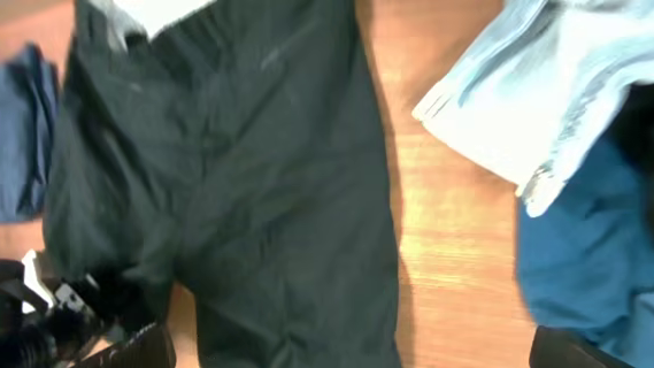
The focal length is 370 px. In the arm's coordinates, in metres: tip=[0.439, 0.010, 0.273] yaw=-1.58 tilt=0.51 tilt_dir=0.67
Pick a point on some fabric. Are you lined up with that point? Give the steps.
Fabric: pixel (220, 190)
Spot straight below the gripper: (457, 231)
Offset right in the image ≈ -0.279 m
Offset up in the image ≈ 0.038 m
Image right, in the arm's axes = (cos(yaw), sin(yaw)) = (cos(-1.58), sin(-1.58)) = (-0.009, -1.000)
Image up, in the arm's axes = (-sin(yaw), cos(yaw)) = (1.000, -0.009)
Move = offset right · image right + offset up · image up = -0.279 · (-0.009, -1.000) + 0.038 · (1.000, -0.009) = (0.041, 0.279) m
Target = tip + move = (0.439, 0.010) + (0.041, 0.279) = (0.480, 0.289) m
Length of the move = √(0.041² + 0.279²) = 0.282 m
Lined up (within 0.02 m)? 0.282 ≥ 0.02, so no
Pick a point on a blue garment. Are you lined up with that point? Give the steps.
Blue garment: pixel (606, 292)
Spot straight below the gripper: (457, 231)
Offset right in the image ≈ 0.121 m
Offset up in the image ≈ -0.044 m
Image right, in the arm's axes = (cos(yaw), sin(yaw)) = (cos(-1.58), sin(-1.58)) = (-0.009, -1.000)
Image up, in the arm's axes = (-sin(yaw), cos(yaw)) = (1.000, -0.009)
Move = offset right · image right + offset up · image up = 0.121 · (-0.009, -1.000) + (-0.044) · (1.000, -0.009) = (-0.045, -0.121) m
Target = tip + move = (0.439, 0.010) + (-0.045, -0.121) = (0.394, -0.111) m
Length of the move = √((-0.045)² + (-0.121)²) = 0.129 m
Lined up (within 0.02 m)? 0.129 ≥ 0.02, so no
